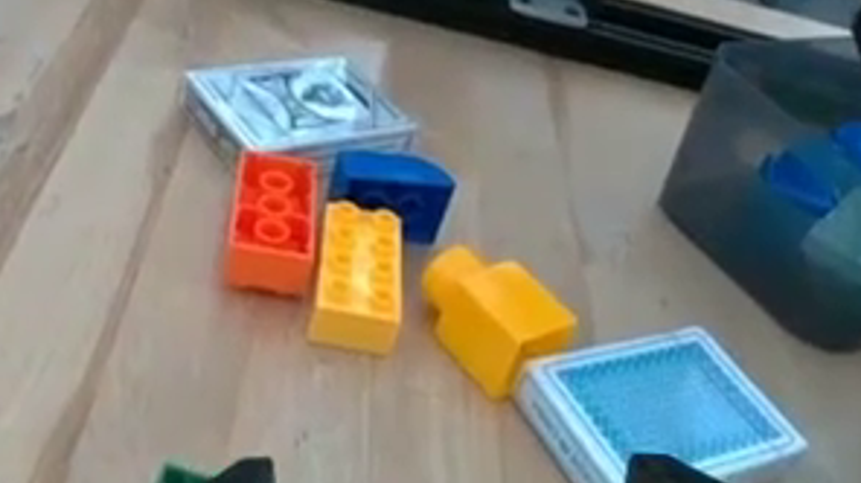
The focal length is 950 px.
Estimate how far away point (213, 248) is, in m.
0.378
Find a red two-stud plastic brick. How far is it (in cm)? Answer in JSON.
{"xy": [271, 242], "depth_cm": 35.4}
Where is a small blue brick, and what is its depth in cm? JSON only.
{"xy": [382, 181], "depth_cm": 38.5}
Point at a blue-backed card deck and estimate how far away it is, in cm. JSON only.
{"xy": [621, 400], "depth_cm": 34.2}
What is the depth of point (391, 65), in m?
0.529
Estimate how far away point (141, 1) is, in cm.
51.3
